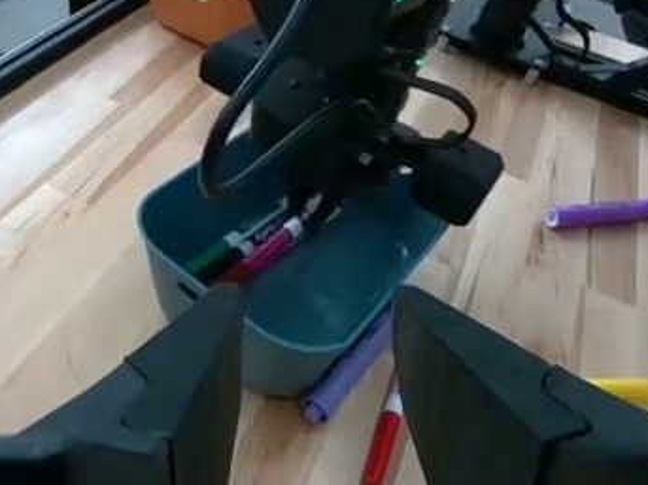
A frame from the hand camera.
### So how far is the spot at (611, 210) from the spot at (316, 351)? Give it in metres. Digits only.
0.358

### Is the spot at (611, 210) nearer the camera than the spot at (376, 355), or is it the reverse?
spot at (376, 355)

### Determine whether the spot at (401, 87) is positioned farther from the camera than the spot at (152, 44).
no

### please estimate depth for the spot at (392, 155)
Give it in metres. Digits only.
0.348

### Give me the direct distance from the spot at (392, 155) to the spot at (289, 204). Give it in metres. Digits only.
0.091

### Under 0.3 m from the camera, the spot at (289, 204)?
no

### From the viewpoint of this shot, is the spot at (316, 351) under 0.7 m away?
yes

